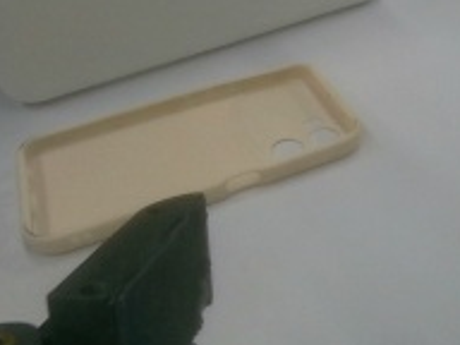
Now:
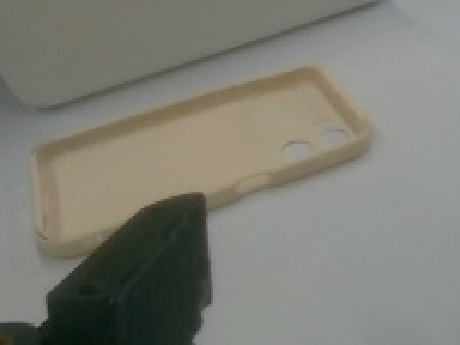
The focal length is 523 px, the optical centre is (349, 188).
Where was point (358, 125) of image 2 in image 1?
[348, 124]
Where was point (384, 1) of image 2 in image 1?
[374, 1]
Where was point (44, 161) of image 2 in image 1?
[32, 158]
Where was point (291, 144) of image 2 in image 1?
[281, 143]
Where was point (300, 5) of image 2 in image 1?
[291, 4]
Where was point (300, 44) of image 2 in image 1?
[291, 42]
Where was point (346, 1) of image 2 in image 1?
[336, 0]
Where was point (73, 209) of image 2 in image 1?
[61, 206]
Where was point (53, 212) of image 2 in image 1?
[42, 208]
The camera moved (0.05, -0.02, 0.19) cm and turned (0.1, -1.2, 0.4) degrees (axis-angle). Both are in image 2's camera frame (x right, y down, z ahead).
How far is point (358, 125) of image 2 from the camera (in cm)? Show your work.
Same point in image 1: (348, 124)
Lens distortion: small
With the camera's turn undone = (348, 124) rotated by (-0.1, 1.2, -0.4) degrees = (359, 125)
Disparity in x = 359 - 358 = 1 px, too small to triangulate
Depth ~ 28.1 cm
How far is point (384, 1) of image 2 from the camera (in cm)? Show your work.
Same point in image 1: (374, 1)
Lens distortion: small
With the camera's turn undone = (374, 1) rotated by (-0.1, 1.2, -0.4) degrees = (384, 2)
Disparity in y = 2 - 1 = 1 px, too small to triangulate
Depth ~ 39.3 cm
